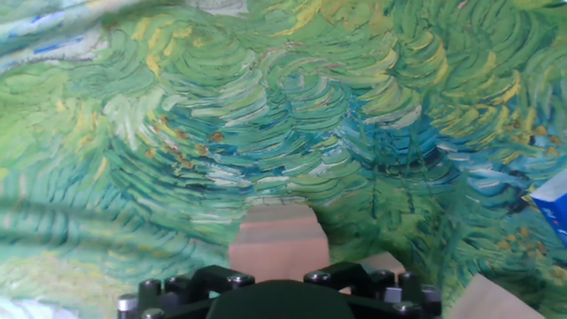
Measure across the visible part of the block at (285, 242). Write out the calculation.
Physical size: about 5.8 cm
Edges: (231, 244), (327, 242)
Size in the image = sqrt((327 - 231)^2 + (244 - 242)^2) = 96 px
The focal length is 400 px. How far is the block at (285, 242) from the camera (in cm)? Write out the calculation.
Depth = focal length * physical size / size in the image = 400 * 5.8 / 96 = 24.2 cm
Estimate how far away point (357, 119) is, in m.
0.413
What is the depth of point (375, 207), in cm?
41.4
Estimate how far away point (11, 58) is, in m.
0.408
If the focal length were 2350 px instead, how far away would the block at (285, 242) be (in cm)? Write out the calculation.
Depth = focal length * physical size / size in the image = 2350 * 5.8 / 96 = 142.0 cm
